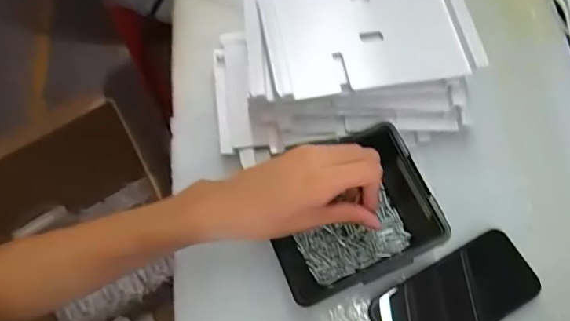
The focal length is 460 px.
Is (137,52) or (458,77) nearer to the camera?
(458,77)

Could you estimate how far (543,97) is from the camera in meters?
0.434

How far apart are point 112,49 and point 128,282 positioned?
0.764m

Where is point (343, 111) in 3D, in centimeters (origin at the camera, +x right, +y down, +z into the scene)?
(5.7, -4.5, 43.1)

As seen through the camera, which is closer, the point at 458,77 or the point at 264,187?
the point at 264,187

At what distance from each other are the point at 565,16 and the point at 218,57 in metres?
0.403

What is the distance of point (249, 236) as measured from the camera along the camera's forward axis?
358 millimetres

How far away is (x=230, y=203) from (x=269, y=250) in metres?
0.098

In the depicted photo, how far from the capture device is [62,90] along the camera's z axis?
1.624 m

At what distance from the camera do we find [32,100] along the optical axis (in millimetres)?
1658

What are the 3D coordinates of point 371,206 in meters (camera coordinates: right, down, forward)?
(0.073, 0.038, 0.370)

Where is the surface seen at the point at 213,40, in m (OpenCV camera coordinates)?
(-0.073, -0.128, 0.522)

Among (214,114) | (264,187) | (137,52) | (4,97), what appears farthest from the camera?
(4,97)

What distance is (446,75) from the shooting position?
403 mm

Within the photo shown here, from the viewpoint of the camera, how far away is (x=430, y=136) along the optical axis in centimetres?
45.0

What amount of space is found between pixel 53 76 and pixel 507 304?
161.2 cm

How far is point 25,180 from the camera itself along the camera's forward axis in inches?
35.81

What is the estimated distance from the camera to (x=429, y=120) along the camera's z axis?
43.9 centimetres

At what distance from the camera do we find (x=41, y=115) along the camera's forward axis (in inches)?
65.43

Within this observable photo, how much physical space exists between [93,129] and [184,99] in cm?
46.4

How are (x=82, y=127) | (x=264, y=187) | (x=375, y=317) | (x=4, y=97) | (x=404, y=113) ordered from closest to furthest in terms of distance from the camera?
(x=264, y=187), (x=375, y=317), (x=404, y=113), (x=82, y=127), (x=4, y=97)

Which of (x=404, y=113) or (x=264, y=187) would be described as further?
(x=404, y=113)

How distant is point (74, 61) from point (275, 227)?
4.717 feet
